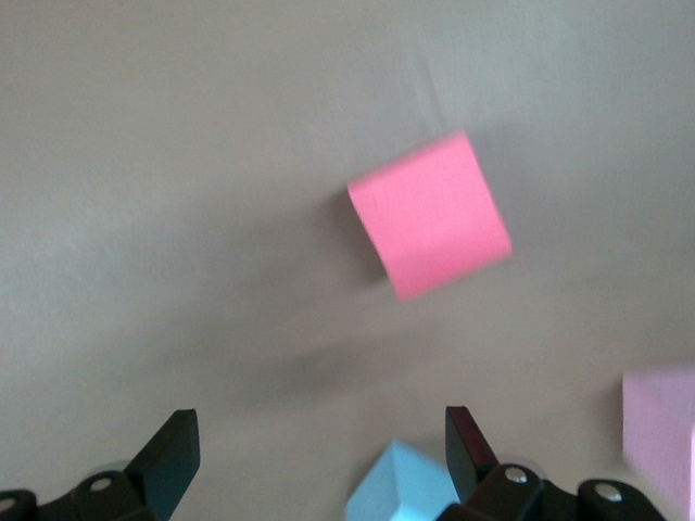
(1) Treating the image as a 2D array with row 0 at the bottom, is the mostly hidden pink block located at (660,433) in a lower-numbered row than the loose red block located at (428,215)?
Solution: yes
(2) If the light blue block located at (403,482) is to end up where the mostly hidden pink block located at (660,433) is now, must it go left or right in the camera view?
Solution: right
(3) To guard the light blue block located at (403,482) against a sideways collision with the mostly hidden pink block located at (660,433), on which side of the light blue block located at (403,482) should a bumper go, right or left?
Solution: right
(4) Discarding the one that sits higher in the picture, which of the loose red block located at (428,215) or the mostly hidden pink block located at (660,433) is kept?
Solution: the mostly hidden pink block
